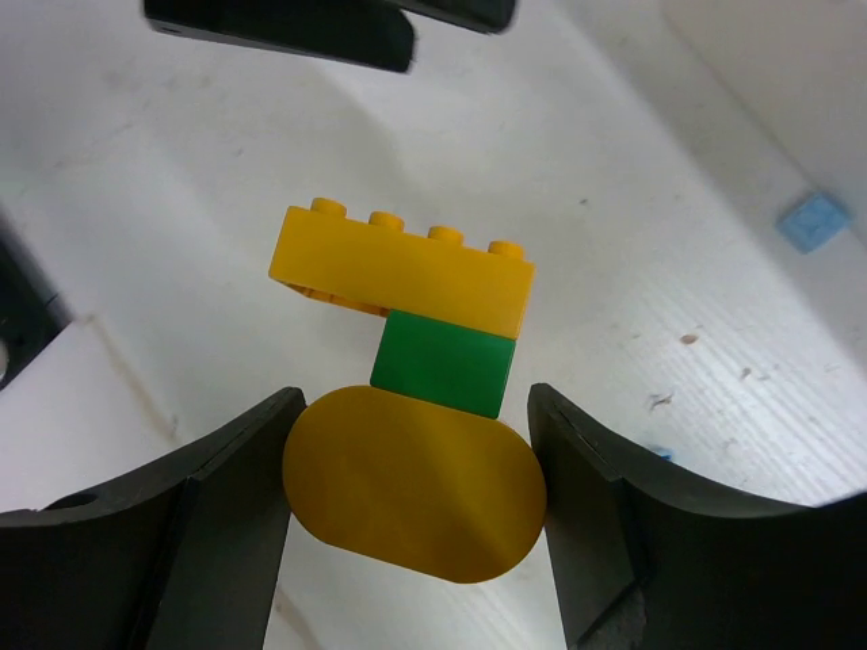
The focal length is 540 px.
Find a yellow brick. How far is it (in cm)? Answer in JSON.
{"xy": [371, 267], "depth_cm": 12.9}
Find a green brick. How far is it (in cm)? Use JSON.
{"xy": [438, 362], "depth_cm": 12.4}
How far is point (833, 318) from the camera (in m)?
0.203
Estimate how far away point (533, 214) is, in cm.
22.8
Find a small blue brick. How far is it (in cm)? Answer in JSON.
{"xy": [820, 217], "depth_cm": 19.9}
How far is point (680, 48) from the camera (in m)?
0.224
